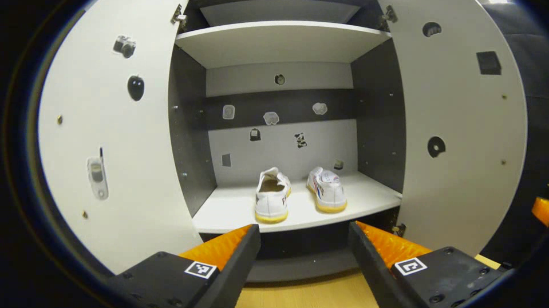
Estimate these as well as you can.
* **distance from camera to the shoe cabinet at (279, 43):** 38.5 centimetres
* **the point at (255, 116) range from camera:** 55.8 centimetres
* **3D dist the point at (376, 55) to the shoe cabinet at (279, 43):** 26.7 centimetres
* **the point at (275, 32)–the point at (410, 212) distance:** 55.2 centimetres
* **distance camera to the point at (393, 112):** 35.8 centimetres
